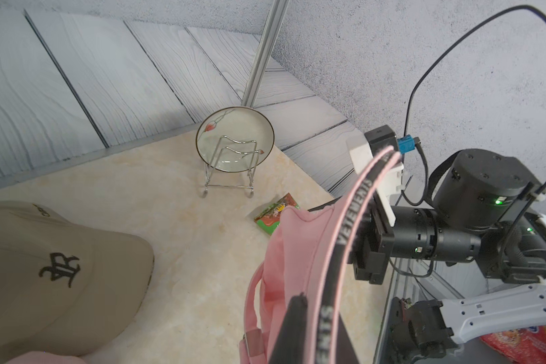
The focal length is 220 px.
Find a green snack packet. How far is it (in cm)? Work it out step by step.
Location: (267, 219)
Edge pixels: (261, 227), (293, 198)
Apparent span = √((293 - 261)² + (227 - 198)²) = 43 px
True span ≈ 11.0 cm
Depth = focal length × true span / apparent span = 220 × 11.0 / 43 = 56.3 cm
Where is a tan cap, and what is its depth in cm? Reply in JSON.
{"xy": [64, 276], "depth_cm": 28.9}
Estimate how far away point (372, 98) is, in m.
0.642
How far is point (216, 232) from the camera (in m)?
0.485
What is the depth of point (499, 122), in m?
0.537
